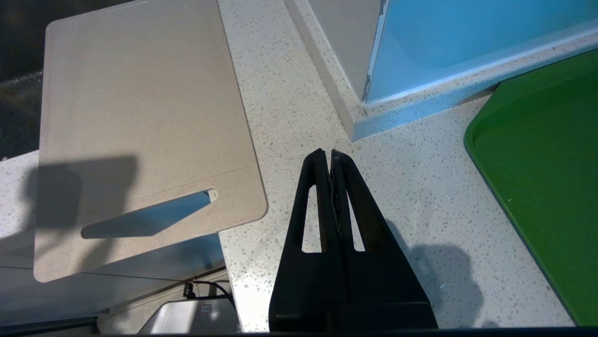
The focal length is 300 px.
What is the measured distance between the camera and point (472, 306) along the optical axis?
10.24 inches

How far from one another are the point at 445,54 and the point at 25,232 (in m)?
0.463

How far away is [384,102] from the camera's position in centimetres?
30.4

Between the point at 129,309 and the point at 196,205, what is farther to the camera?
the point at 129,309

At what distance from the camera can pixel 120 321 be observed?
3.435 ft

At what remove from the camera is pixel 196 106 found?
374 mm

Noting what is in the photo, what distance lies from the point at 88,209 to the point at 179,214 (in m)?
0.100

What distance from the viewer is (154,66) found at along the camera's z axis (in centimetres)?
40.6

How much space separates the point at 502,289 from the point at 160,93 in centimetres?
43.1

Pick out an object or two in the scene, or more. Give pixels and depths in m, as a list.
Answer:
- green tray (542, 154): 0.313 m

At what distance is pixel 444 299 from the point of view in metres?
0.264

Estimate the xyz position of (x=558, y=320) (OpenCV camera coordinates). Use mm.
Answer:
(220, 127, 250)

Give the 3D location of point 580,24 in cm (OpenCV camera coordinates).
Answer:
(28.8, -14.8, 30.4)

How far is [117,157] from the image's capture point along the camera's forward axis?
0.352 m

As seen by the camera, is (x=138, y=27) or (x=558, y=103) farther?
(x=138, y=27)

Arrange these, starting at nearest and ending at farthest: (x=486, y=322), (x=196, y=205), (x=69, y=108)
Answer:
1. (x=486, y=322)
2. (x=196, y=205)
3. (x=69, y=108)

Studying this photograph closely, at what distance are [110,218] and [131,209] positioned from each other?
0.023 meters

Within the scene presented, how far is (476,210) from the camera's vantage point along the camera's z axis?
11.53 inches
